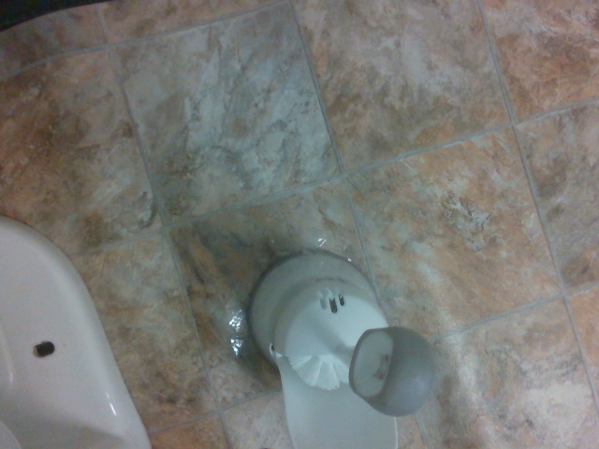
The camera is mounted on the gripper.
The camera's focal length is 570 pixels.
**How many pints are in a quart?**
Two pints

**Estimate the camera's range to the surface at (333,89). Use centimetres.**
Approximately 61.8 cm

**Depth to the surface at (438,301), please. Use centimetres.**
Approximately 62.6 cm

**Please tell me the depth of the stone-patterned floor tiles at (412,83) as seen from the camera. Use centimetres.**
Approximately 62.5 cm

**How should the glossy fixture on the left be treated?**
Gently, without knocking it

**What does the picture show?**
A view down onto a stone-patterned tile floor, with part of a glossy white fixture at the left and a white object with a rounded grey end near the bottom.

